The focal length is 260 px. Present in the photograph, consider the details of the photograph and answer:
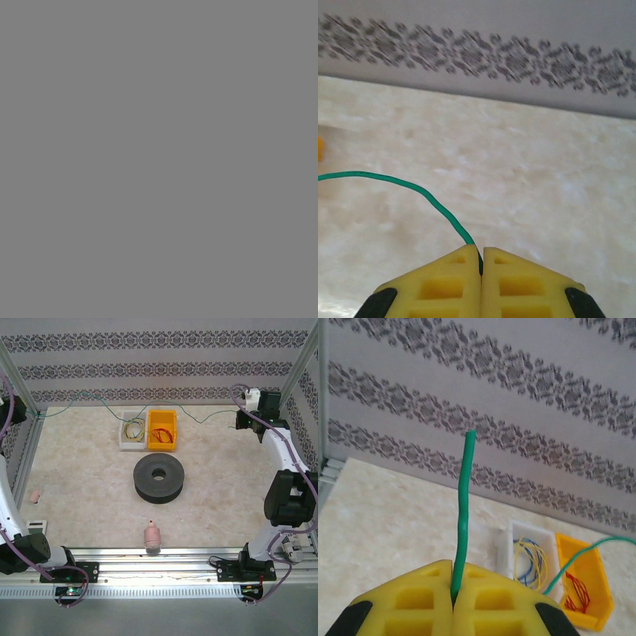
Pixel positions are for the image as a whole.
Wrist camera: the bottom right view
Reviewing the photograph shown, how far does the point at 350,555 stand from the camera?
0.475 meters

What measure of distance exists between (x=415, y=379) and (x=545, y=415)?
258 mm

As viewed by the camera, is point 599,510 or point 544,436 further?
point 599,510

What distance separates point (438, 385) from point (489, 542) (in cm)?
37.4

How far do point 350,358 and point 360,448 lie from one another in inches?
8.59

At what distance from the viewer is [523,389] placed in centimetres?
48.6

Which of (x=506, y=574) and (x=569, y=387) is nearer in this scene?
(x=569, y=387)

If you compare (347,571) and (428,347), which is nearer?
(428,347)

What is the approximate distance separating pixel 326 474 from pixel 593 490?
65.9 cm

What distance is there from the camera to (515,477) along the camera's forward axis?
2.165 feet

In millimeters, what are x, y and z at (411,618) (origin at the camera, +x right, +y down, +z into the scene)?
(-15, 33, 59)

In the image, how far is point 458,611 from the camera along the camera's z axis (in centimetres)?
6.5

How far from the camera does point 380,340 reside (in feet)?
1.362

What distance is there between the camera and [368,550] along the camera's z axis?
0.496 metres

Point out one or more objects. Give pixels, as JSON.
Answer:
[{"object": "green cable", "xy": [461, 510]}]

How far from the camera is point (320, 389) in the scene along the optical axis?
0.462 m

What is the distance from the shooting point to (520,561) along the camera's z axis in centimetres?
61.8

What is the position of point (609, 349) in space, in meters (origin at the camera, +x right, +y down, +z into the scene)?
(0.211, -0.203, 0.435)
